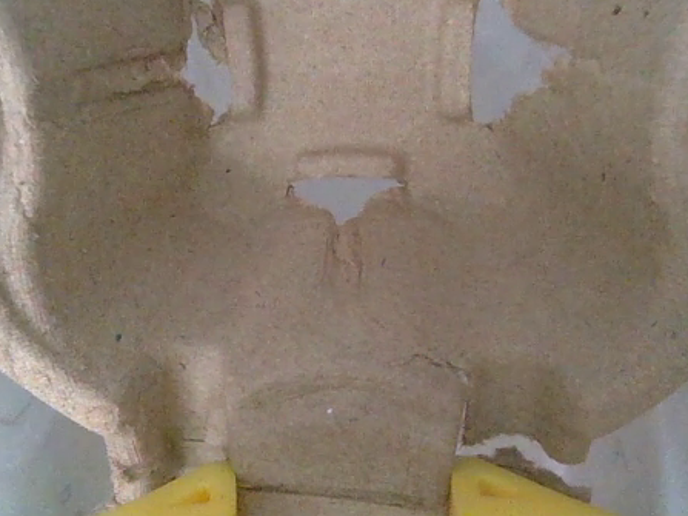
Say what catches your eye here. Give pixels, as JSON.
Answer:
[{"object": "brown moulded cardboard carrier", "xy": [336, 128]}]

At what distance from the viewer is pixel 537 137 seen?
3.69 inches

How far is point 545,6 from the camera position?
0.278 feet

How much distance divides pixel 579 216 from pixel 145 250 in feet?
0.220

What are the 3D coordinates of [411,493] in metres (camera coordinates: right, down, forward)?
(0.009, 0.033, 0.084)

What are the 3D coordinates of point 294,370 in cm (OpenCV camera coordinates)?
(-0.7, 1.6, 8.4)

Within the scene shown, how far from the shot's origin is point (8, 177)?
7.1 centimetres

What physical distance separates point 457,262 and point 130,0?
0.063 m

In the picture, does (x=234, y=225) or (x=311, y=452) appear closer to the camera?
(x=311, y=452)

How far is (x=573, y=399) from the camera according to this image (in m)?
0.084

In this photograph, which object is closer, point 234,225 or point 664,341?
point 664,341

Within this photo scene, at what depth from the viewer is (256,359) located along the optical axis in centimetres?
8.7

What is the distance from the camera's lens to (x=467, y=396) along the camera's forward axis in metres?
0.086

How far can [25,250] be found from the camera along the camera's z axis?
0.244 feet

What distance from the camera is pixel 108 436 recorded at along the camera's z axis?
0.086 meters

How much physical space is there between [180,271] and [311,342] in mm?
27
